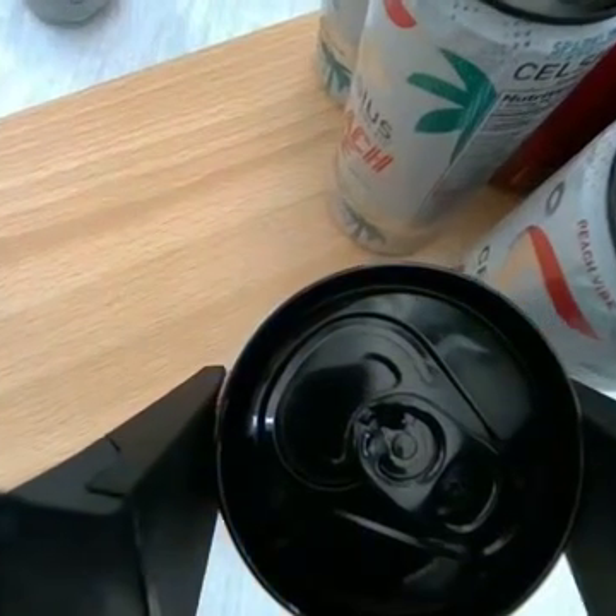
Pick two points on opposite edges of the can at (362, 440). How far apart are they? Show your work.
Physical span ≈ 5.8 cm
Edges: (218, 440), (580, 440)
Span in pixels = 580 − 218 = 362 px
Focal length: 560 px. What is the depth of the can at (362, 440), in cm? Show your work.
Depth = focal length × physical span / span in pixels = 560 × 5.8 / 362 = 9.0 cm
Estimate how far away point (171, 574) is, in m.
0.08
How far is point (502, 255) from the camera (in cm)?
14.3
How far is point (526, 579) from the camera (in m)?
0.09
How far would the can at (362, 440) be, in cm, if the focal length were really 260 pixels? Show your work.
Depth = focal length × physical span / span in pixels = 260 × 5.8 / 362 = 4.2 cm
